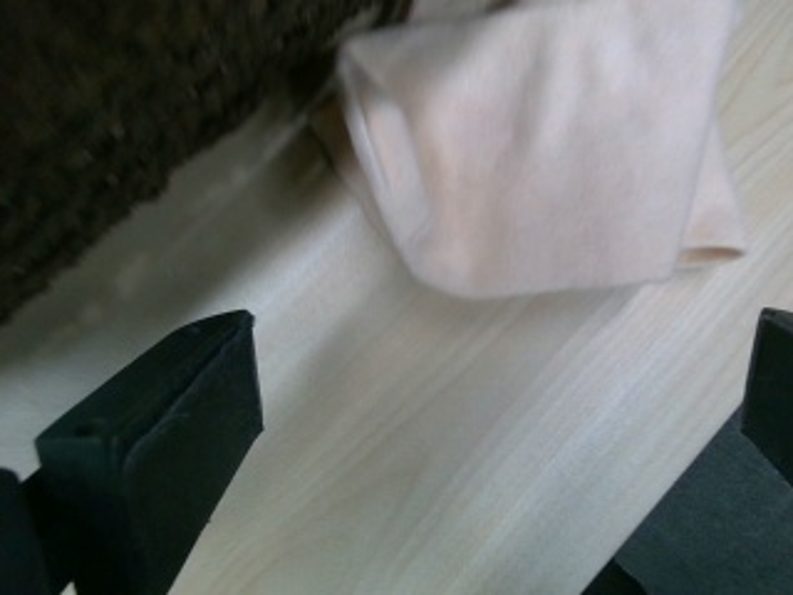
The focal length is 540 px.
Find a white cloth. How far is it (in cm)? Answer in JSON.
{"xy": [531, 107], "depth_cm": 14.4}
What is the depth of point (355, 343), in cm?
15.9
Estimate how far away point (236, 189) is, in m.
0.152
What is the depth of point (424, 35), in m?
0.148
